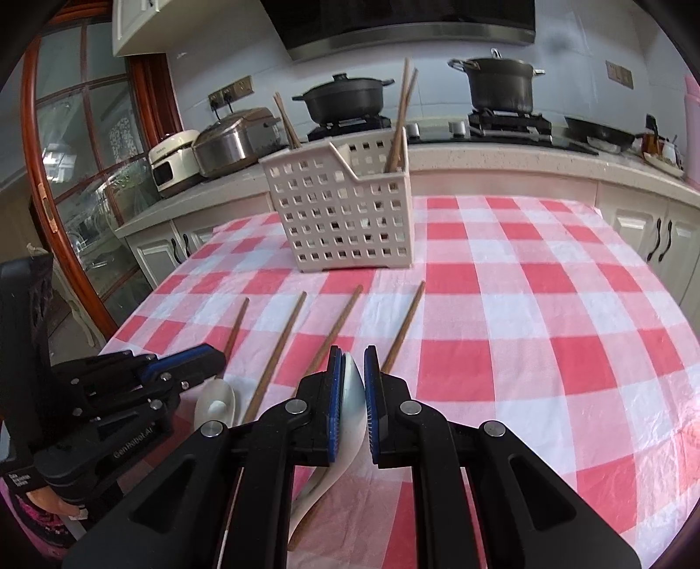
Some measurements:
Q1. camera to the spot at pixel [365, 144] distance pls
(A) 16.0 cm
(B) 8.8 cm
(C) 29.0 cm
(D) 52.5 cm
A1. C

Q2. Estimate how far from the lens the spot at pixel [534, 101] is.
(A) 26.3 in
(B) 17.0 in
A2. A

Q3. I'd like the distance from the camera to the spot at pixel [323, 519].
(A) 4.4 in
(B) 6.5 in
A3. A

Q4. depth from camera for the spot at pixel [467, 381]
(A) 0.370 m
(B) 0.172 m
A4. B

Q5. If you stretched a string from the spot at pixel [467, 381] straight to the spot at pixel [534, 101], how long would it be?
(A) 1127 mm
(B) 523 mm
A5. A

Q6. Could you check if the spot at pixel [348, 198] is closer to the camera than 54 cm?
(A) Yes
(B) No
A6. A

